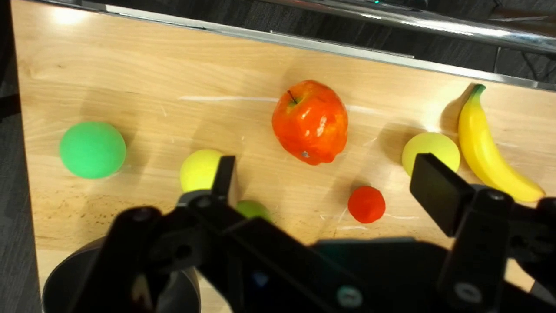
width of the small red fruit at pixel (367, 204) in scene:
4.4 cm
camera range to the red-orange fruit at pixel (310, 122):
29.7 cm
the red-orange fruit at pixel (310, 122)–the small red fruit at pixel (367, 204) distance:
14.0 cm
